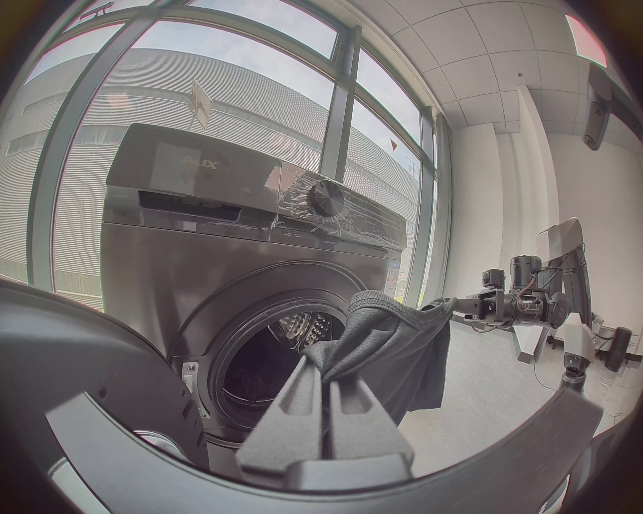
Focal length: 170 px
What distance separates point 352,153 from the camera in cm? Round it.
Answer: About 110 cm
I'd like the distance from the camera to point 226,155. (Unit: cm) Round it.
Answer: About 18 cm
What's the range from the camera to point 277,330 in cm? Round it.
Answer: About 58 cm
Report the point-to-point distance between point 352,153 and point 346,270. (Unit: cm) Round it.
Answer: About 109 cm
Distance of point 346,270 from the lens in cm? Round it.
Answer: About 33 cm
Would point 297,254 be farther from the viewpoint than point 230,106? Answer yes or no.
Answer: No
